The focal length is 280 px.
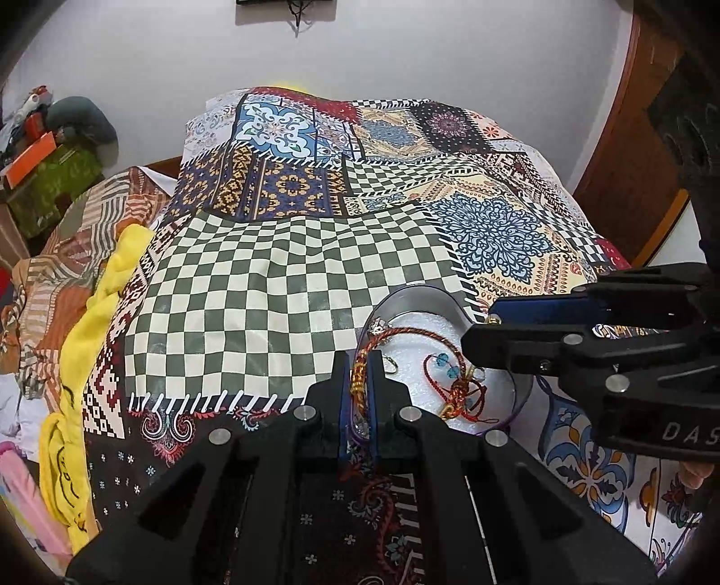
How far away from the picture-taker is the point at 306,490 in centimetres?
11.2

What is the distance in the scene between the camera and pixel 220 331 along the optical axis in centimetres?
16.2

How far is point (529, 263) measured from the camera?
21.7cm

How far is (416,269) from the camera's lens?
21.2 cm

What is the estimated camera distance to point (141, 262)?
0.236 m

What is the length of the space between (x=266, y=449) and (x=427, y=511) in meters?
0.045

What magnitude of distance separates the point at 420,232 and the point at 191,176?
1.057 ft

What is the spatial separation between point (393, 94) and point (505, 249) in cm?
120.3

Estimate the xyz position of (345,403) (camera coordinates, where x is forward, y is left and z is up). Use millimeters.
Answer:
(86, 5, -37)

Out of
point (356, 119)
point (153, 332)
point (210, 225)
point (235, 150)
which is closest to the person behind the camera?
point (153, 332)

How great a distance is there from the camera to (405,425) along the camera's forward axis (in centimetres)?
7.4

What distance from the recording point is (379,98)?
3.498ft

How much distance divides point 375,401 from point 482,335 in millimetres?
49

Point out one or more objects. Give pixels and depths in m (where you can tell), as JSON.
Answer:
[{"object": "heart-shaped tin", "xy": [419, 300], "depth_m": 0.168}, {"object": "bedspread", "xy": [279, 288], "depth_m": 0.193}, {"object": "wooden door", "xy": [639, 149]}, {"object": "red-and-gold cord bracelet", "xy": [407, 332]}, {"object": "yellow cloth", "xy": [86, 324]}]

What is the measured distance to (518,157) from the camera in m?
0.496

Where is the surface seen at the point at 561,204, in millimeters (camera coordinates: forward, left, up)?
(425, -398, 170)

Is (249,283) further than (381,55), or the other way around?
(381,55)

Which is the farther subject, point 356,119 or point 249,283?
point 356,119
